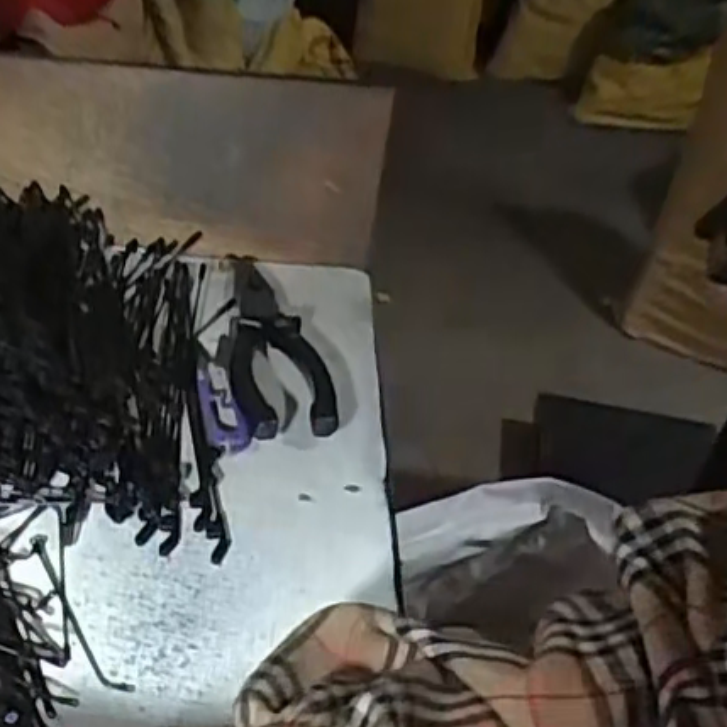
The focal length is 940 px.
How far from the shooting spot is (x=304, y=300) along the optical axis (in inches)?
22.78

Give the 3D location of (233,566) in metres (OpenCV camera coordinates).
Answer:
(-0.055, 0.086, 0.386)

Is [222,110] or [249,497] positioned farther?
[222,110]

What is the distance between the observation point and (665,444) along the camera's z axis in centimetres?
175.4

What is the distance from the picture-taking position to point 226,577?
0.382 metres

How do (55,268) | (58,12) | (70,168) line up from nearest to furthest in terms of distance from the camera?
(55,268)
(70,168)
(58,12)

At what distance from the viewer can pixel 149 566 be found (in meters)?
0.380

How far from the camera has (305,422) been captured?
0.463 m

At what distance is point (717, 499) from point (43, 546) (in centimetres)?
26.6

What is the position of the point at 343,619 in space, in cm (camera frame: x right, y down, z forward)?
(-0.7, 8.7, 31.4)

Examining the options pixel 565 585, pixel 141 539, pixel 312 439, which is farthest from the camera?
pixel 565 585

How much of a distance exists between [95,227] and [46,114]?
0.075 meters

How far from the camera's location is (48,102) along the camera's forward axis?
54.4 centimetres

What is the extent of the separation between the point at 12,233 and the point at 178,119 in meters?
0.116

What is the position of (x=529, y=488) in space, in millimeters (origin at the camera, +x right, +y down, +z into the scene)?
(147, 113, 849)

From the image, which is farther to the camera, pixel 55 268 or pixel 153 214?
pixel 153 214

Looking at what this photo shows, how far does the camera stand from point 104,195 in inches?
22.98

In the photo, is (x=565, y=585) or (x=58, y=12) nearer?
(x=565, y=585)

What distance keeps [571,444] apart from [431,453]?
38.5 cm

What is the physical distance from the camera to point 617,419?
1789 mm

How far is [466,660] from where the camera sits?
273 mm

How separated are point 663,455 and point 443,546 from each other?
105.1cm

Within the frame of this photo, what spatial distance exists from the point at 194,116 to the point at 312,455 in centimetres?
22.6
